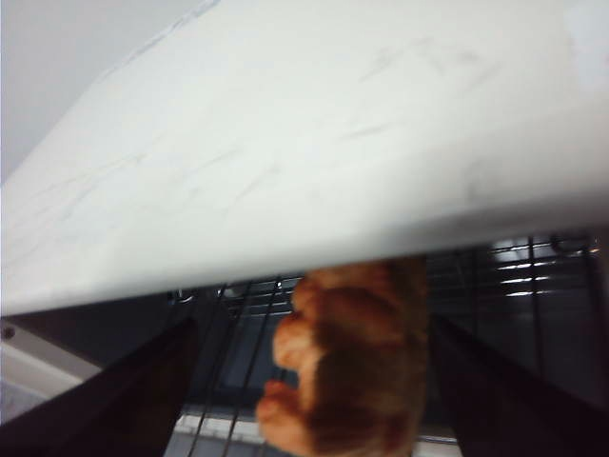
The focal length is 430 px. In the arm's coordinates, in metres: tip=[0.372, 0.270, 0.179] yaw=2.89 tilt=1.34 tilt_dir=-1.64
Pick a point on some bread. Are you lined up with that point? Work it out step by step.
Bread: pixel (347, 372)
Where the gripper would land if lowered vertically: (315, 330)
Error right in the picture: about 0.002 m
Error up in the picture: about -0.008 m
Picture right, in the arm's axes = (cos(yaw), sin(yaw)) = (cos(2.89), sin(2.89)) = (-0.969, 0.249)
Picture up, in the arm's axes = (-sin(yaw), cos(yaw)) = (-0.249, -0.969)
Move = error right * picture right + error up * picture up = 0.002 * (-0.969, 0.249) + (-0.008) * (-0.249, -0.969) = (0.000, 0.008) m
Goal = tip + move = (0.372, 0.270) + (0.000, 0.008) = (0.372, 0.278) m
Length of the move = sqrt(0.000^2 + 0.008^2) = 0.008 m
Lined up (within 0.02 m)? 0.008 < 0.02, so yes
